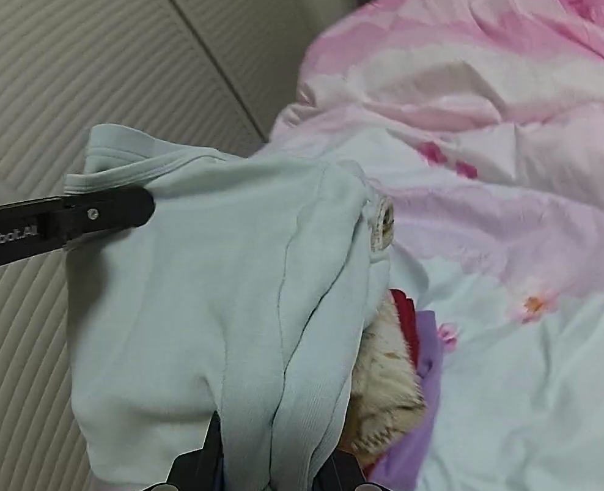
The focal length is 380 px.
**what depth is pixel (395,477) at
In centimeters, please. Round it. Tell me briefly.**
Somewhere near 29 cm.

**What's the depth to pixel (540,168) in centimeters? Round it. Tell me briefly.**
It's roughly 40 cm from the lens.

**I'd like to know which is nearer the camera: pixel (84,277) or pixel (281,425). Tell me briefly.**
That would be pixel (281,425).

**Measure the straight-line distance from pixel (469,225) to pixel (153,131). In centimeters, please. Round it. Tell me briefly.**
Around 100 cm.

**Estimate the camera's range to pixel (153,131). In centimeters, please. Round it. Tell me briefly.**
110 cm from the camera.

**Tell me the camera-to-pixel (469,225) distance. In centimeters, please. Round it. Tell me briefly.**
Depth: 43 cm.

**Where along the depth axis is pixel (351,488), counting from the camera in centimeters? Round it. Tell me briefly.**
The camera is 7 cm from pixel (351,488).

